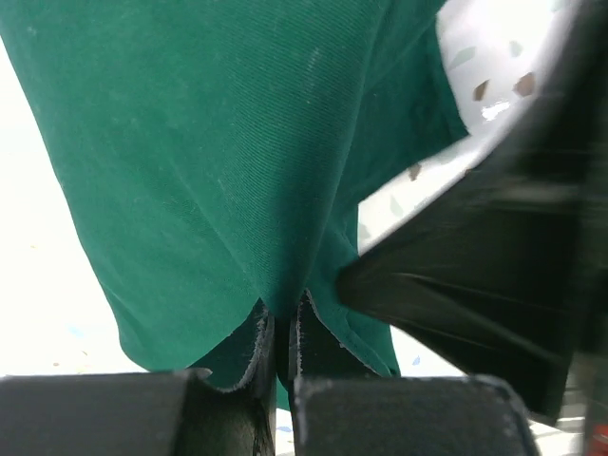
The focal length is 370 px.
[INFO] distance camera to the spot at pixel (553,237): 7 centimetres
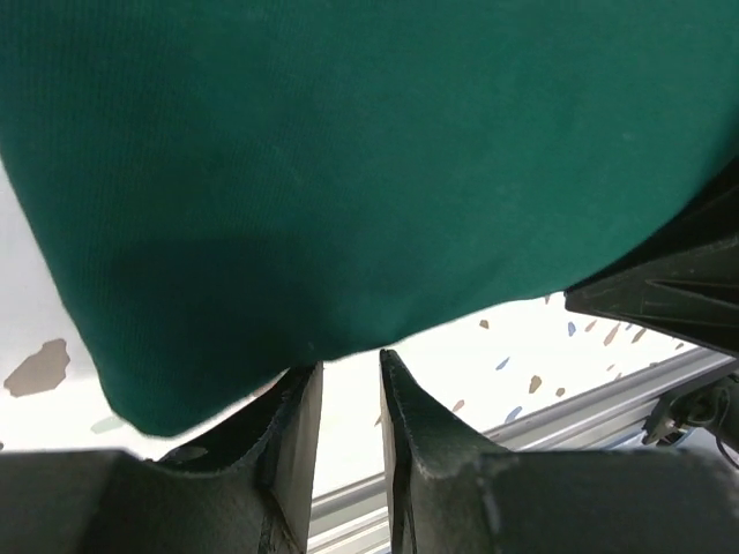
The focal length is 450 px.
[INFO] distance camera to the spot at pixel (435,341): 22 centimetres
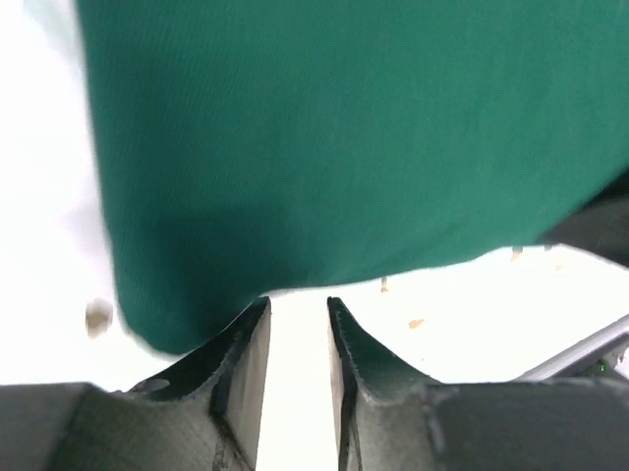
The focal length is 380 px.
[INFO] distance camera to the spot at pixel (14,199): 10 centimetres
